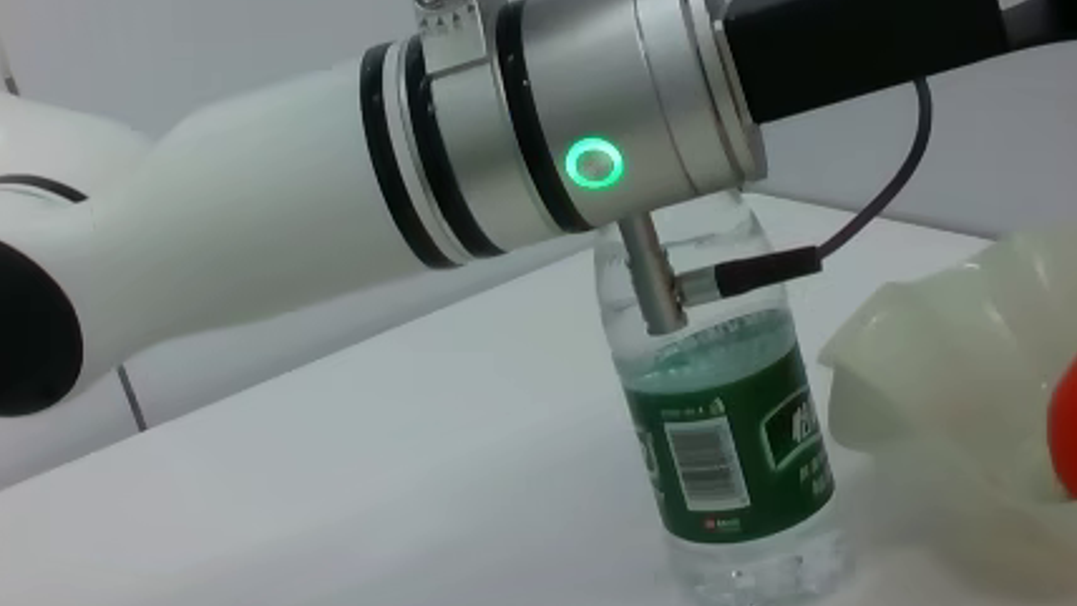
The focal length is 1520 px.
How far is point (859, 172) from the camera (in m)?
0.87
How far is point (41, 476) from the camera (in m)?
0.85
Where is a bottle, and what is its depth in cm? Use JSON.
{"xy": [720, 398], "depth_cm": 47.5}
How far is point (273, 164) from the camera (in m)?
0.39
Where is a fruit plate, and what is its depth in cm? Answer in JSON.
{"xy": [949, 365], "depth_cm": 56.1}
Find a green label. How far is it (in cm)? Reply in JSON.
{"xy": [736, 456], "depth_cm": 47.9}
